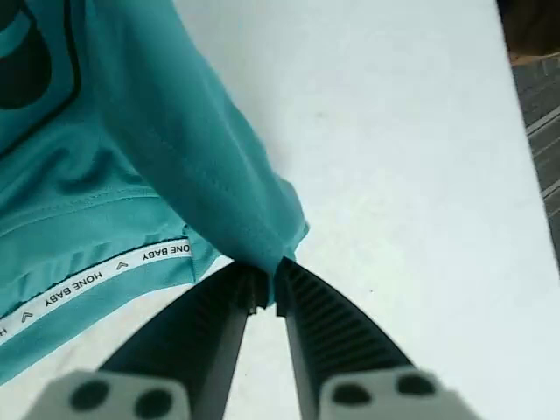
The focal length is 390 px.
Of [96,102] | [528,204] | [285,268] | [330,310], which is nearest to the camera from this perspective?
[330,310]

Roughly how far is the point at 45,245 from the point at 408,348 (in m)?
0.233

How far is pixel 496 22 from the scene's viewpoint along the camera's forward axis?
0.266m

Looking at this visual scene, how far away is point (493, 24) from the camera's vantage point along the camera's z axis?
266 millimetres

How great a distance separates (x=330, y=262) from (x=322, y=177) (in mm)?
54

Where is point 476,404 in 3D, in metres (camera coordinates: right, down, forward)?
(0.149, 0.154, 0.313)

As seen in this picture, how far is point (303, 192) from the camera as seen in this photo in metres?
0.233

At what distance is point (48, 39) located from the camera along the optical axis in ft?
0.517

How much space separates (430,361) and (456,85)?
19.5 cm

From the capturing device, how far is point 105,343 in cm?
20.5

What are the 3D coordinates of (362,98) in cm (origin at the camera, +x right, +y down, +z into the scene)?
(4.5, -6.7, 23.8)

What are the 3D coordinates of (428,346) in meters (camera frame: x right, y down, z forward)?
(0.101, 0.098, 0.286)

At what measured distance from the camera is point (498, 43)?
0.885 feet

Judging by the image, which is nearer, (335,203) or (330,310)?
(330,310)

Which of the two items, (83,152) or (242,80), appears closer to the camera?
(83,152)

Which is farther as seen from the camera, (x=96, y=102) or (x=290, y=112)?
(x=290, y=112)

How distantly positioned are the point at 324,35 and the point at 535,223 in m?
0.221

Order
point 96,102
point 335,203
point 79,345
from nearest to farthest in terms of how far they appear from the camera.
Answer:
point 96,102, point 79,345, point 335,203

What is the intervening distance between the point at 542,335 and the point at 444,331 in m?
0.110

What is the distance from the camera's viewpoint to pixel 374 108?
0.242m

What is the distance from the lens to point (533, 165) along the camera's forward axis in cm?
29.9

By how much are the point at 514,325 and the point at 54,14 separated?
35.9 cm

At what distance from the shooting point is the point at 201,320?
10.0cm
